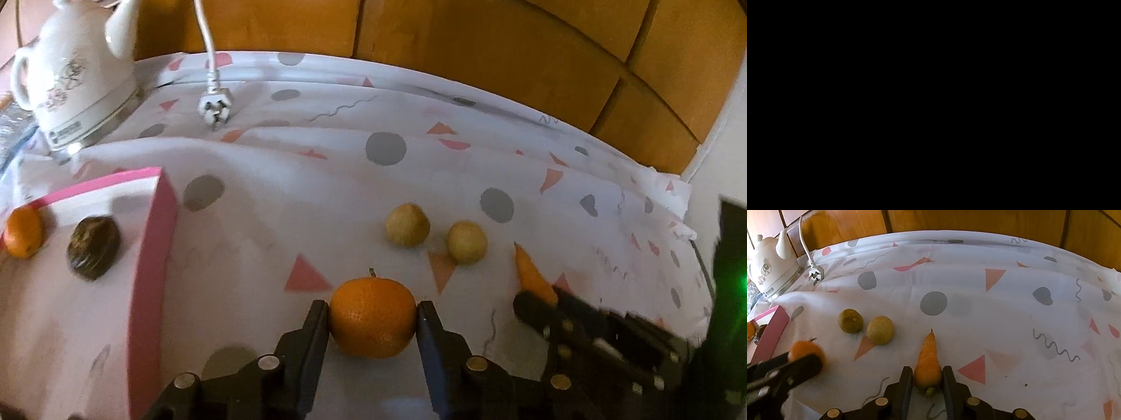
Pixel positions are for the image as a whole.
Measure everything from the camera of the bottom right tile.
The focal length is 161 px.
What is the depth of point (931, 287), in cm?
18.5
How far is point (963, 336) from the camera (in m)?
0.14
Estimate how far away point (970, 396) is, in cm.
8.5
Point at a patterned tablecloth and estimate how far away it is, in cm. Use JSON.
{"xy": [1009, 315], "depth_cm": 15.0}
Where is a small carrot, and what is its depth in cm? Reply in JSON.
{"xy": [928, 360], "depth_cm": 12.0}
